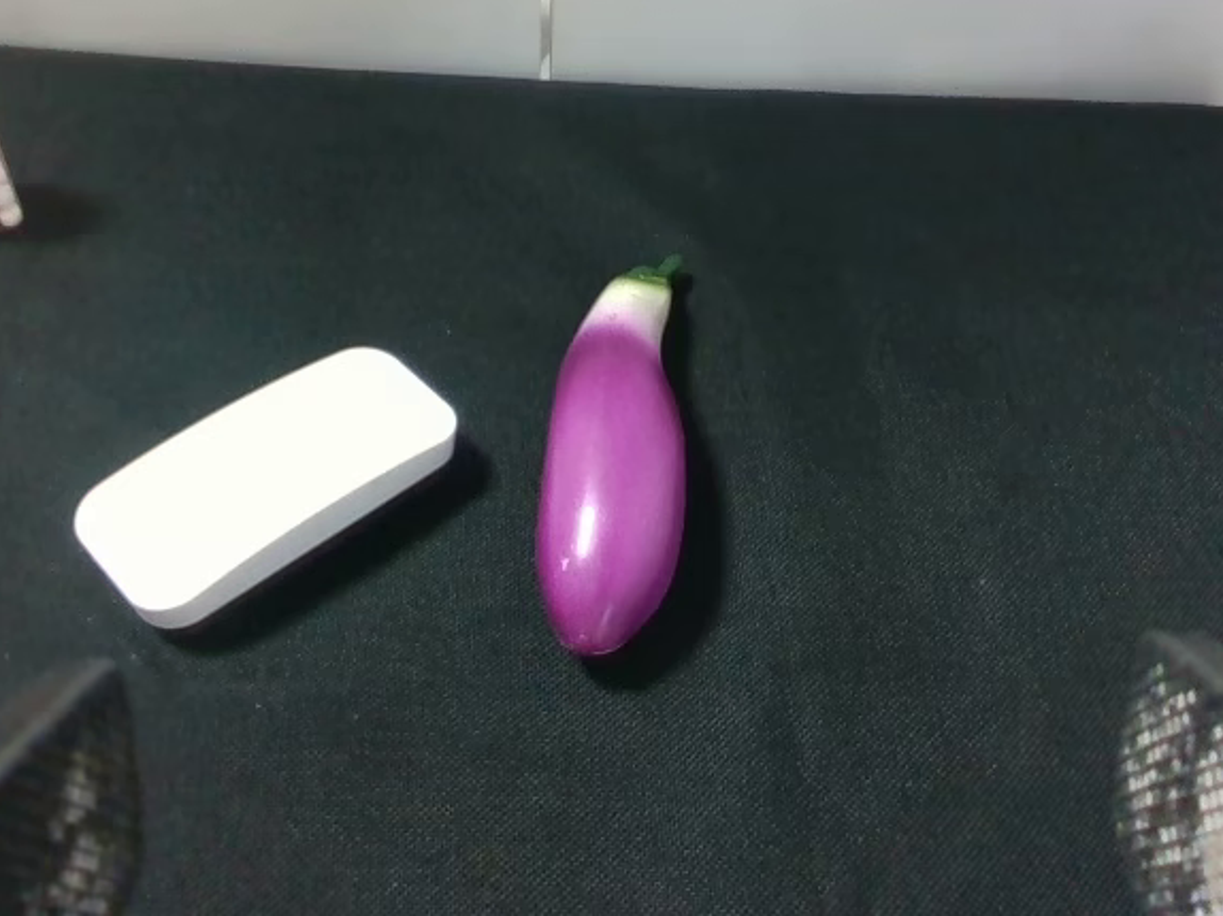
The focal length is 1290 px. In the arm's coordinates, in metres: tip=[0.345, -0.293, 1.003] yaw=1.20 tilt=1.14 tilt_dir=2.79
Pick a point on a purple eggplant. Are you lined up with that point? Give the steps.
Purple eggplant: pixel (612, 510)
Going straight down, the gripper lands: below the picture
Gap right in the picture ≈ 0.006 m
Gap up in the picture ≈ 0.207 m
Picture right, in the arm's axes = (cos(yaw), sin(yaw)) = (cos(1.20), sin(1.20)) = (0.362, 0.932)
Picture up, in the arm's axes = (-sin(yaw), cos(yaw)) = (-0.932, 0.362)
Move = gap right × picture right + gap up × picture up = 0.006 × (0.362, 0.932) + 0.207 × (-0.932, 0.362) = (-0.191, 0.081) m
Target = tip + move = (0.345, -0.293) + (-0.191, 0.081) = (0.154, -0.212) m
Length of the move = √((-0.191)² + 0.081²) = 0.207 m
Lined up (within 0.02 m)? 0.207 ≥ 0.02, so no
